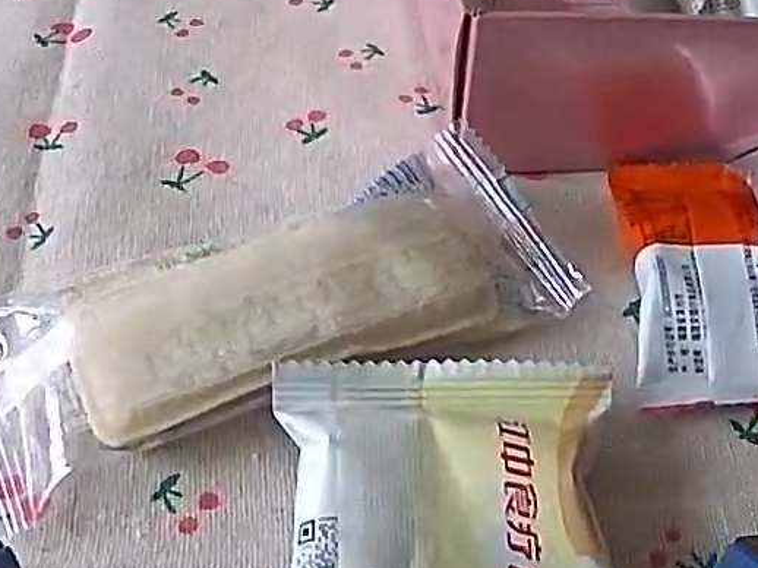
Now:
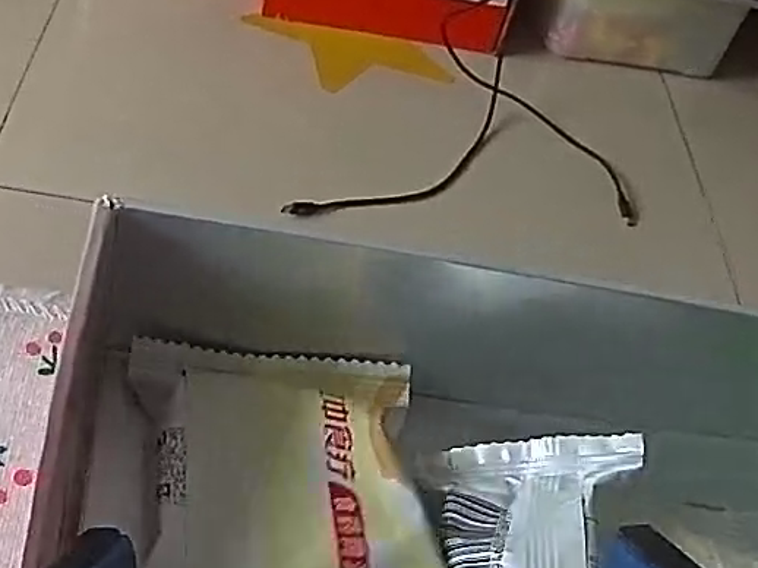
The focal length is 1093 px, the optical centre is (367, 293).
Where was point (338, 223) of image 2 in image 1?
out of view
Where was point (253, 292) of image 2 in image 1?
out of view
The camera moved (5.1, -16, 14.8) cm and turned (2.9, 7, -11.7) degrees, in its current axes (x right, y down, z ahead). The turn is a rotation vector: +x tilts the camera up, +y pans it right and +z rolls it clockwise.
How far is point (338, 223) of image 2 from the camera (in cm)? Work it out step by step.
In image 1: out of view, so can't triangulate
Depth ≈ 79.3 cm
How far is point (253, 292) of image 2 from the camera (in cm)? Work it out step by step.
In image 1: out of view, so can't triangulate
Depth ≈ 22.7 cm
